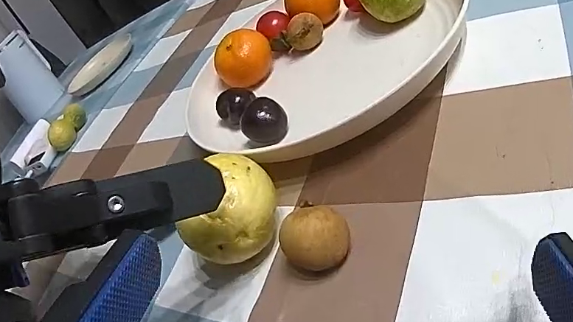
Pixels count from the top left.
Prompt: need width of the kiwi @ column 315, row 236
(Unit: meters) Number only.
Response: 0.029

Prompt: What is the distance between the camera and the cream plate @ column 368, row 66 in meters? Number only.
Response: 0.276

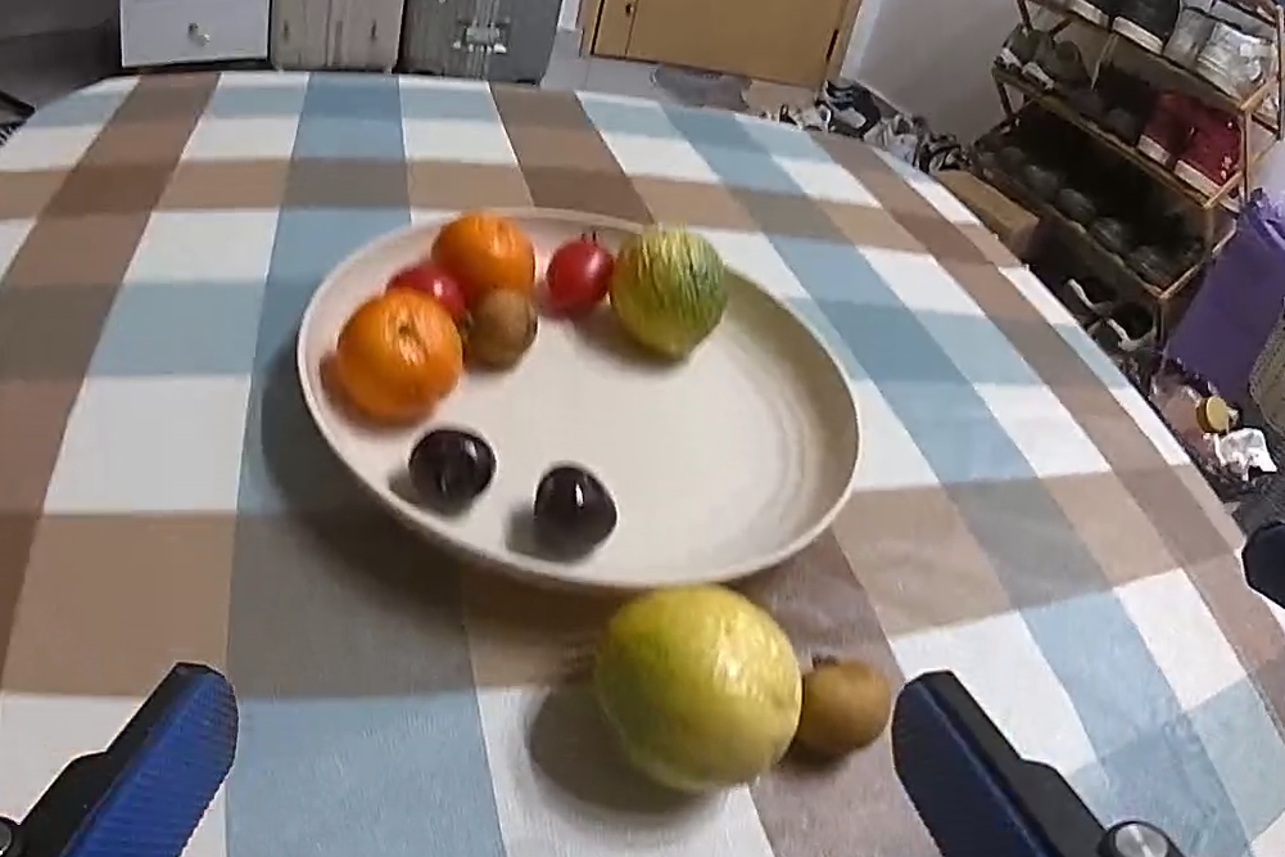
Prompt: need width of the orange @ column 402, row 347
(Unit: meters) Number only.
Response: 0.043

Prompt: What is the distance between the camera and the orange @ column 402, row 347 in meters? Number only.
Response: 0.244

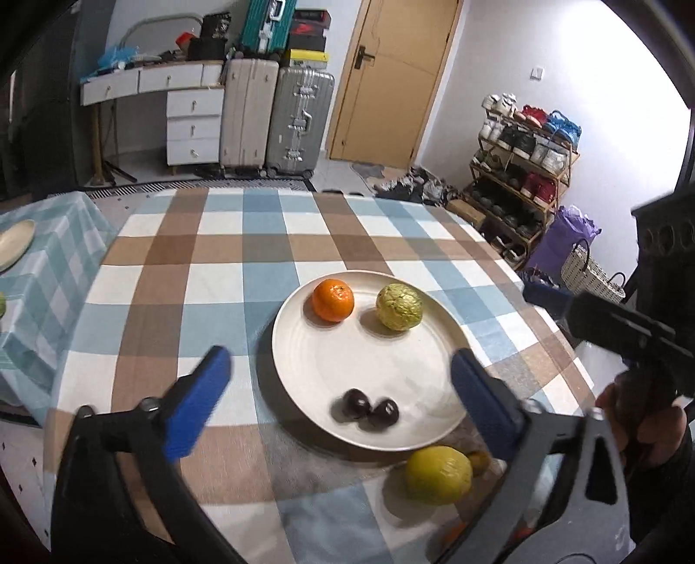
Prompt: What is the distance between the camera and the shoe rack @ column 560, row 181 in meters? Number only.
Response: 1.150

